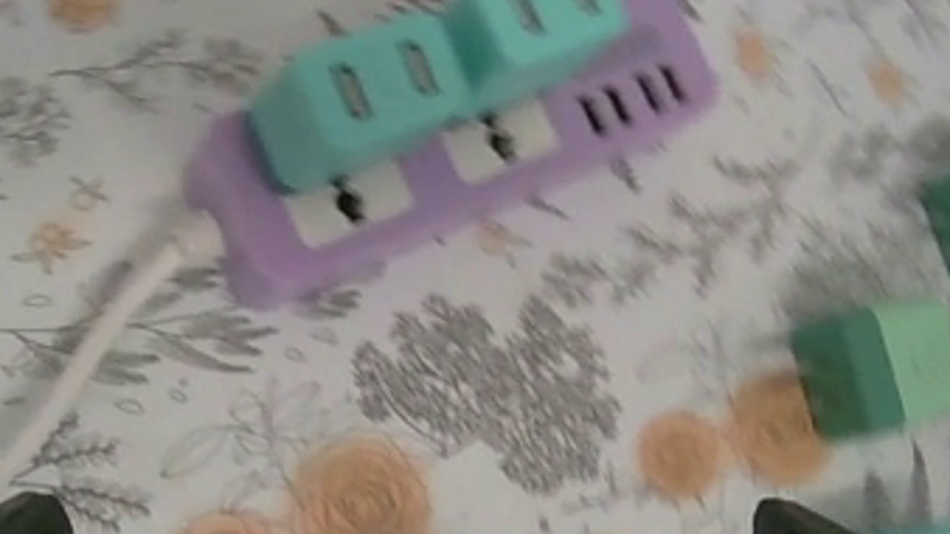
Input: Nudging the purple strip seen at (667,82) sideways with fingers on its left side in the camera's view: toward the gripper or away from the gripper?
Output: away from the gripper
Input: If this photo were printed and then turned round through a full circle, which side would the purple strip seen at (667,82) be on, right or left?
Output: right
